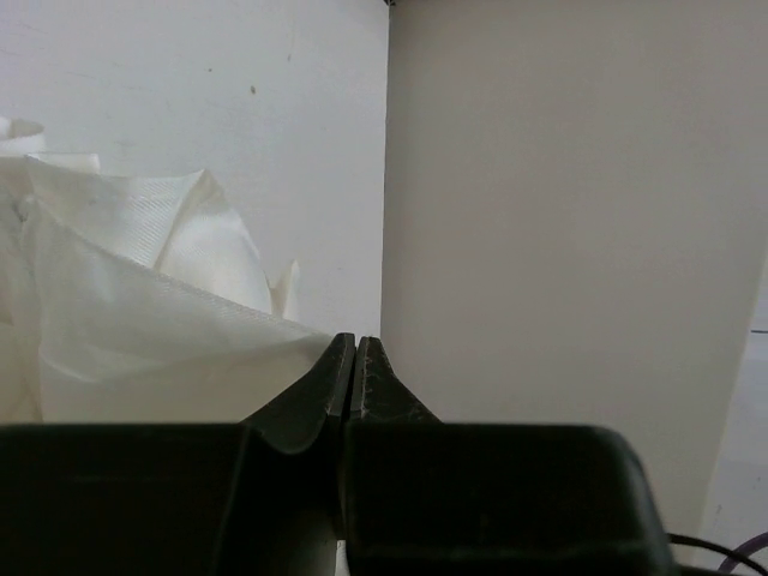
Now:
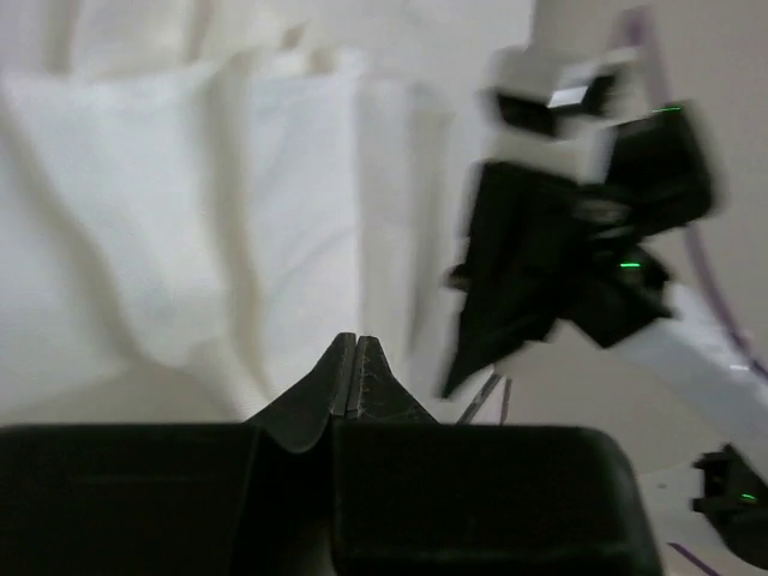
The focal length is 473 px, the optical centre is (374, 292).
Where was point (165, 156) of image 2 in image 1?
out of view
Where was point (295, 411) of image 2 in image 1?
on the gripper
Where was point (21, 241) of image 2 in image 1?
out of view
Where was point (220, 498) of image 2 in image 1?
on the gripper
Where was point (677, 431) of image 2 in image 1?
hidden
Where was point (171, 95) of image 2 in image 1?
out of view
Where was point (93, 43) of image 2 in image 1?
out of view
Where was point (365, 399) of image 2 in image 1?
on the gripper
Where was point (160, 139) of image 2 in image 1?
out of view
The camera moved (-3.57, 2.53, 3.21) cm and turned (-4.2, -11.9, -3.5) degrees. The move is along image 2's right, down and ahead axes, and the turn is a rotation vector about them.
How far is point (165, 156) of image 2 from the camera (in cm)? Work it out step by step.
Same point in image 1: out of view, so can't triangulate
Depth ≈ 19.1 cm
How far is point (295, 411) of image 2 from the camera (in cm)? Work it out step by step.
Same point in image 1: it moves with the camera, so can't triangulate
Depth ≈ 8.6 cm
